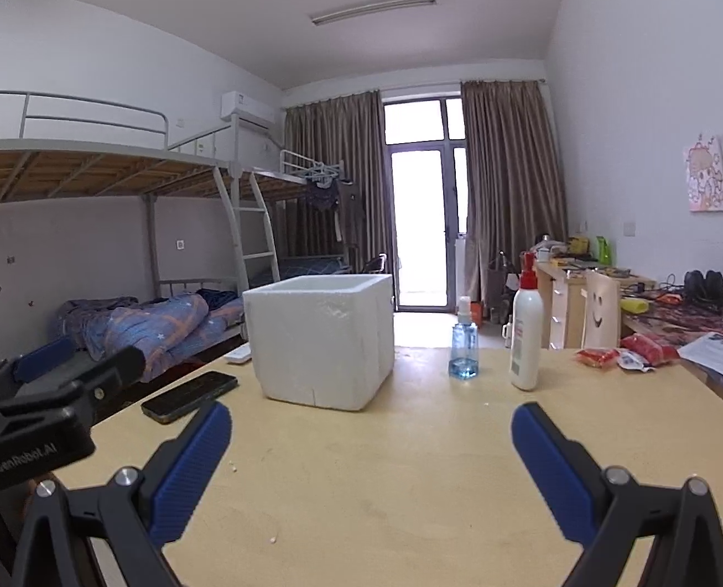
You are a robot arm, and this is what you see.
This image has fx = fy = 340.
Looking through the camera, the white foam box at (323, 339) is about 41.2cm away.
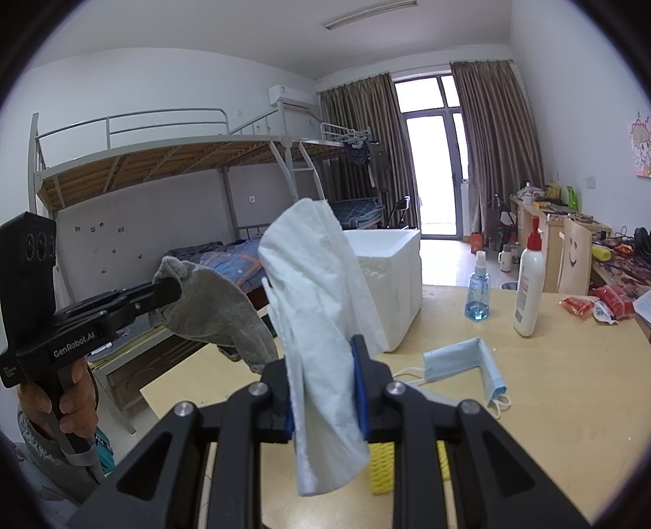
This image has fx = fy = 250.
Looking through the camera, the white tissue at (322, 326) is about 10.0cm away.
